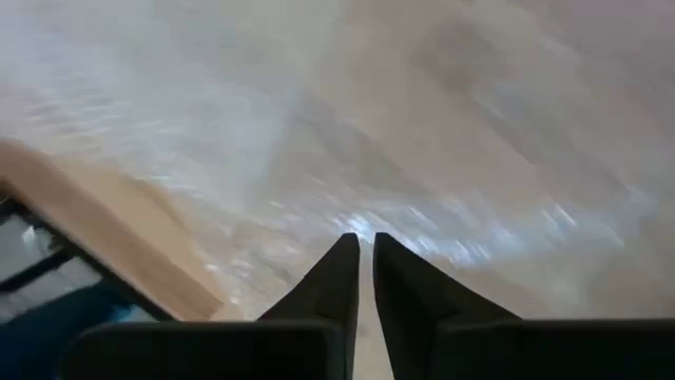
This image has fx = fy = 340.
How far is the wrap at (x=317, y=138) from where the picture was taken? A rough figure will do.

~0.20 meters

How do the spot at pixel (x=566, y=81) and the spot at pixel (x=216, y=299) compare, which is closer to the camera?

the spot at pixel (x=566, y=81)

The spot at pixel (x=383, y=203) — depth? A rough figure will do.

~0.20 meters

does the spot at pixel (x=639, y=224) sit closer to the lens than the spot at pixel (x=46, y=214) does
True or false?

true

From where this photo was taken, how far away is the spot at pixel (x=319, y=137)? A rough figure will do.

~0.20 meters

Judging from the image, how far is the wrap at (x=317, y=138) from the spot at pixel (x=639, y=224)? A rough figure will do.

~0.17 meters

